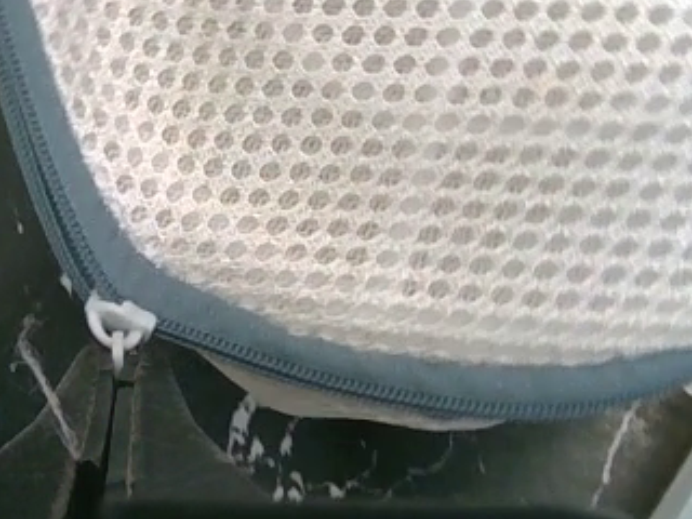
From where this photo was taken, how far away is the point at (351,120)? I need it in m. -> It's roughly 0.138 m from the lens.
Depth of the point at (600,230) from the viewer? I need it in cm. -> The depth is 13.7 cm.
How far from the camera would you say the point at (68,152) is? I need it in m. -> Close to 0.136 m.
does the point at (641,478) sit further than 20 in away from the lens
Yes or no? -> No
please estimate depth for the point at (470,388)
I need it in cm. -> Roughly 14.0 cm from the viewpoint.
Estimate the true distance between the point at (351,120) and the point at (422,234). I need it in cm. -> Best guess: 1.9 cm.
